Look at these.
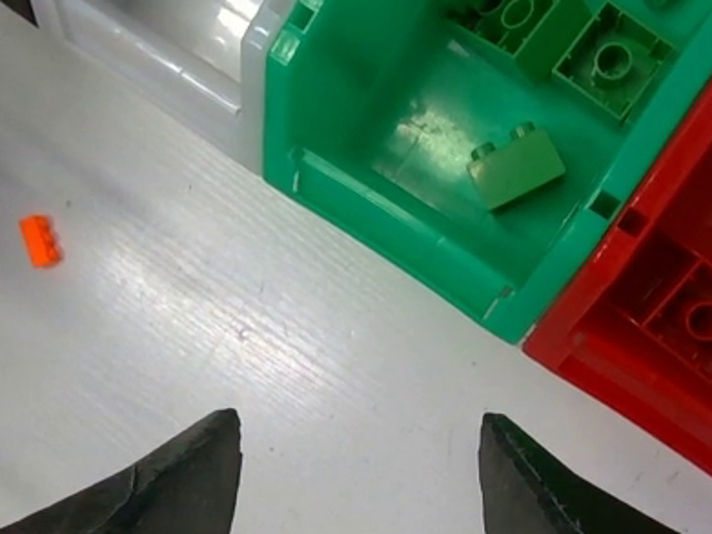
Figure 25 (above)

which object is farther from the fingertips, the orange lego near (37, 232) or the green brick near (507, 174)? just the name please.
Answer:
The orange lego.
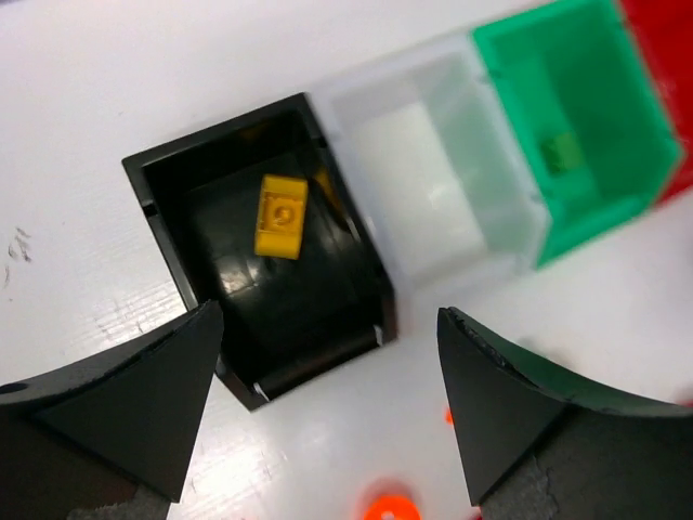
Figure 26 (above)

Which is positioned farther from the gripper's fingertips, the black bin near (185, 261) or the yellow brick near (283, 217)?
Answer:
The yellow brick.
